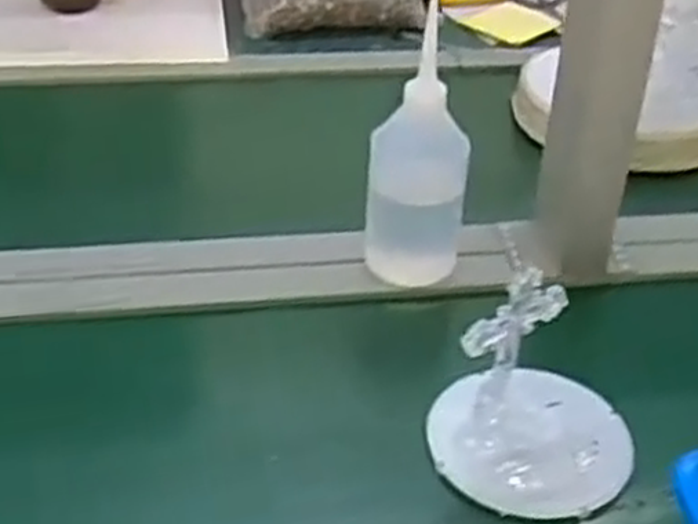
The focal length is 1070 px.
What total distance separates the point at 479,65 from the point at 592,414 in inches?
22.09

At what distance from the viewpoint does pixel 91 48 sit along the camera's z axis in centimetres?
119.9

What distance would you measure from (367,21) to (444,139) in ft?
1.618

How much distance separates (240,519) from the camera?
980mm

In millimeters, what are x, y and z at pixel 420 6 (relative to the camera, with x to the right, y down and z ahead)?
(84, -301, 1261)

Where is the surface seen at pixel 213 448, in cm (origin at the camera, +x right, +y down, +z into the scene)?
(-12.4, 17.1, 98.6)

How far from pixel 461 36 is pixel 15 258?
583mm

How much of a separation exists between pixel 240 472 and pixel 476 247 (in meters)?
0.297

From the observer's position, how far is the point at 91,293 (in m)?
0.962

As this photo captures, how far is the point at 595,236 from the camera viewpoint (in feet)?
2.709

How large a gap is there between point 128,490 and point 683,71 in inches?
25.41

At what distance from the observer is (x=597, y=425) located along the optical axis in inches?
27.69

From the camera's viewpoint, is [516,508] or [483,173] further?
[483,173]

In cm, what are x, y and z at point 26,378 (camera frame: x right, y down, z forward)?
(-29.5, 10.7, 99.3)

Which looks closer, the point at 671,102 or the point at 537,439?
the point at 537,439

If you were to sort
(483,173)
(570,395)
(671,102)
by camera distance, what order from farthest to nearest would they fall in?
(483,173), (671,102), (570,395)

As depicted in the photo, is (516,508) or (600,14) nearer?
(516,508)

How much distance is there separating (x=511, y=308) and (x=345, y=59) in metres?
0.614

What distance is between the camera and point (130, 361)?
998 mm

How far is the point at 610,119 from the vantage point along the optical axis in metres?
0.771

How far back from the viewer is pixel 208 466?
98.3cm

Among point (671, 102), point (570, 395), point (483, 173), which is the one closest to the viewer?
point (570, 395)

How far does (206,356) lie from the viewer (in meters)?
0.985
